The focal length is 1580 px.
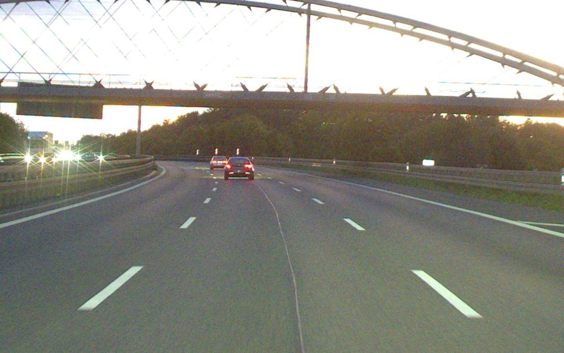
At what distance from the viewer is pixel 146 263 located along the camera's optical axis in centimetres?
2217

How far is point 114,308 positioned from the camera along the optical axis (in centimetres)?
1557

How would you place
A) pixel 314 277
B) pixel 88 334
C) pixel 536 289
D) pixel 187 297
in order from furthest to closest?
pixel 314 277 → pixel 536 289 → pixel 187 297 → pixel 88 334

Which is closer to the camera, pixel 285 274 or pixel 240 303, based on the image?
pixel 240 303

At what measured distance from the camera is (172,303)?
16.4m

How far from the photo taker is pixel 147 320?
1457cm

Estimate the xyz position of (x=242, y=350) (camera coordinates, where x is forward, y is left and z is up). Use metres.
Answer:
(12.38, 0.31, -1.36)

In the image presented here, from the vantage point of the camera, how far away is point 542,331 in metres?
13.8

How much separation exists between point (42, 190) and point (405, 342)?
37337 millimetres

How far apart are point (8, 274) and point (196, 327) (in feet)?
21.0

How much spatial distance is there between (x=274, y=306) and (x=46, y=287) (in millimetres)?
3371

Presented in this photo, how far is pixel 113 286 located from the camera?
1841cm

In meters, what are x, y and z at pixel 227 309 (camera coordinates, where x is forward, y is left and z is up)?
(15.78, 0.54, -1.32)

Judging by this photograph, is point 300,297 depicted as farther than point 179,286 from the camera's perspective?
No

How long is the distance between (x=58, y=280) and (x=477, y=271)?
549 centimetres

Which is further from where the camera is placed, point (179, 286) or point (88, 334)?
point (179, 286)

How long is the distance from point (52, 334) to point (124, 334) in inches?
23.7

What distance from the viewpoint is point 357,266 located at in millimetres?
21483

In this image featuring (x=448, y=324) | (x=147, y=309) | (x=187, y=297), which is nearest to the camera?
(x=448, y=324)

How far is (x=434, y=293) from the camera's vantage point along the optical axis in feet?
57.1

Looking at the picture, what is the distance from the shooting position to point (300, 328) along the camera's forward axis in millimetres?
14061

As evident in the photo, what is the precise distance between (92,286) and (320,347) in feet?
19.8

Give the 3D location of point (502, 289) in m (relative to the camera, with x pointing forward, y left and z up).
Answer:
(18.11, -2.54, -1.28)
